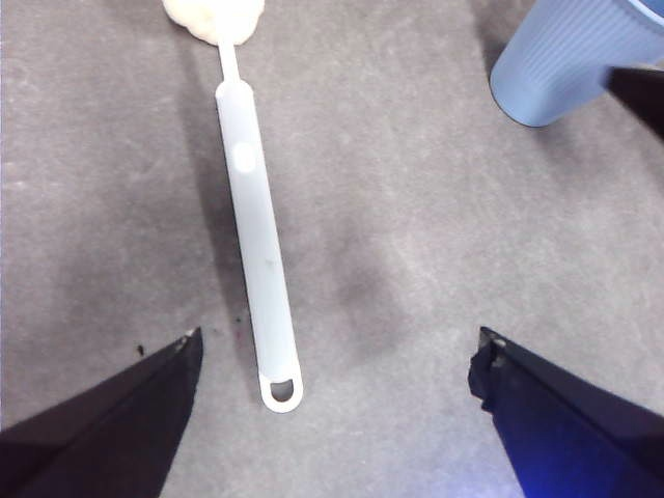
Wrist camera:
[request] What is the true 3D distance from the cup brush at 254,239 to the surface at 174,50? Use mm. Digits only.
[reply] 122
[request] Is the cup brush at 254,239 at less than 600 mm from the camera? (Y/N)
[reply] Y
[request] In the actual world, the surface at 243,136 is how far from the surface at 226,239? Use mm. Digits only.
[reply] 53
[request] Depth order question: does the surface at 226,239 come after the surface at 23,424 going away from the camera? (Y/N)
[reply] Y
[request] camera to the surface at 243,136 distance pls
Use mm. Digits only.
[reply] 238
